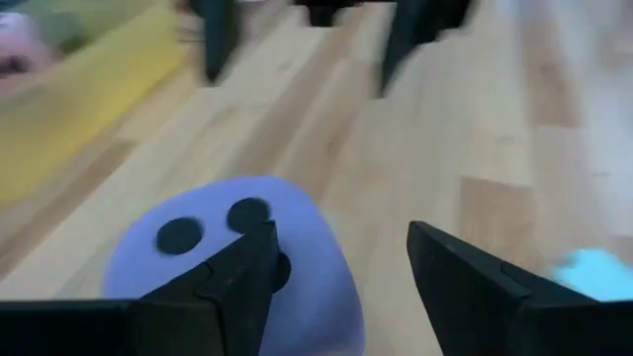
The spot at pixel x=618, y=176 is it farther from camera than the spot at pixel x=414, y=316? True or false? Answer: true
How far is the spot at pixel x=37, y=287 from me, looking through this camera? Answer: 19.6 cm
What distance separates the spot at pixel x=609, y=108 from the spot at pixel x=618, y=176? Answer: 8.3 cm
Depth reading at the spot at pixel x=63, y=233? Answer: 22.2 cm
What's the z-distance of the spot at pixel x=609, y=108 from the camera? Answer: 26.2 cm
